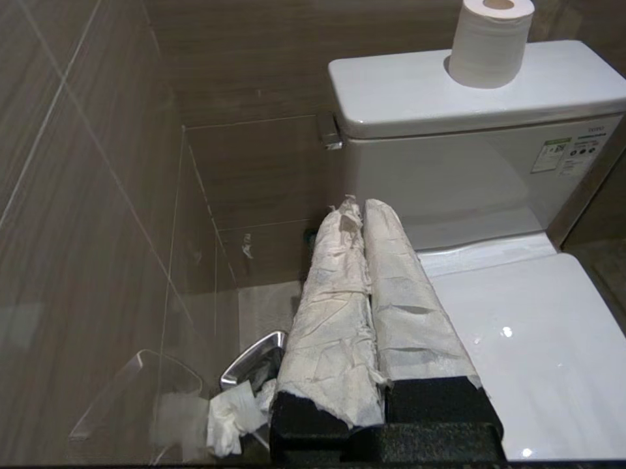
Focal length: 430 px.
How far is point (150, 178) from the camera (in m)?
0.575
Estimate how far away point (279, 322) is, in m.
1.202
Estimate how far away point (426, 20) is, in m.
0.710
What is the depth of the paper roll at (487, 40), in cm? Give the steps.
Real size: about 9.2 cm
Edges: (455, 32), (523, 49)
Size in pixels = sqrt((523 - 455)^2 + (49 - 32)^2) = 70 px
Depth = focal length * real size / size in pixels = 430 * 9.2 / 70 = 56.5 cm
